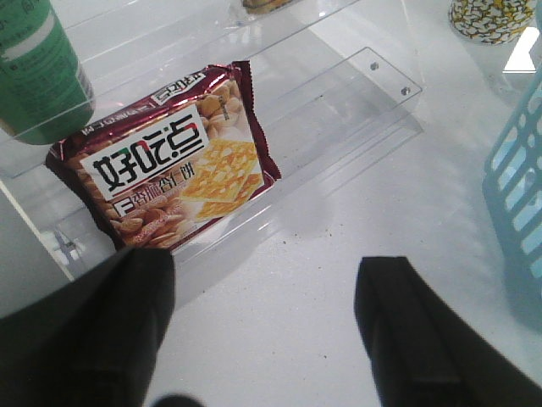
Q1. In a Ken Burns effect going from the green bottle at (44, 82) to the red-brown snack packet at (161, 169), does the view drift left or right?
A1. Right.

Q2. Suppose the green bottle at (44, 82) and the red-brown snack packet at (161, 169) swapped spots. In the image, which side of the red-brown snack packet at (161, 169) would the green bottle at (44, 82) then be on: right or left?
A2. Right.

